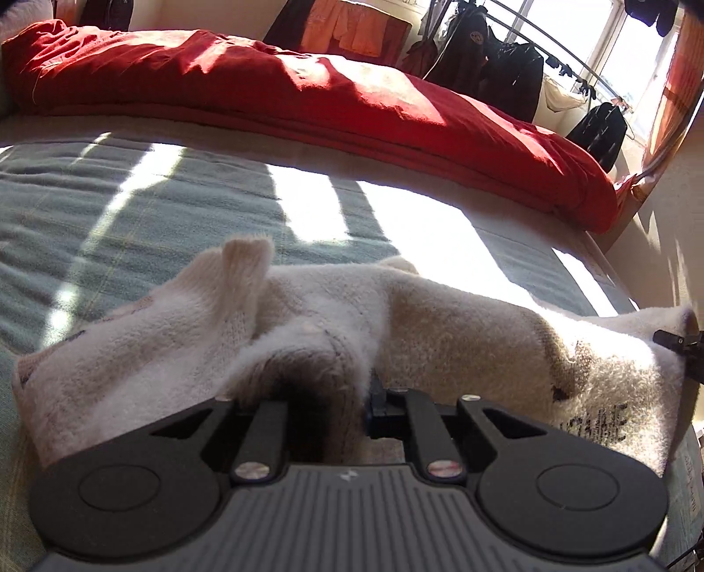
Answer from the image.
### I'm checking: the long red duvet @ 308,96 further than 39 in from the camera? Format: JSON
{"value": false}

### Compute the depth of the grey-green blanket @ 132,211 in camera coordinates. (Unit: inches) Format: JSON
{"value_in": 11.5}

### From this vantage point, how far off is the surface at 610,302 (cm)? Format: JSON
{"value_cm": 54.3}

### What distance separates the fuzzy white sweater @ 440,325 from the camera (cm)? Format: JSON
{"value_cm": 15.1}

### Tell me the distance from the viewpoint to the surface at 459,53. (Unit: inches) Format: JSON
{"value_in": 40.8}

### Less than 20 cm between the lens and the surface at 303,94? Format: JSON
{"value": false}

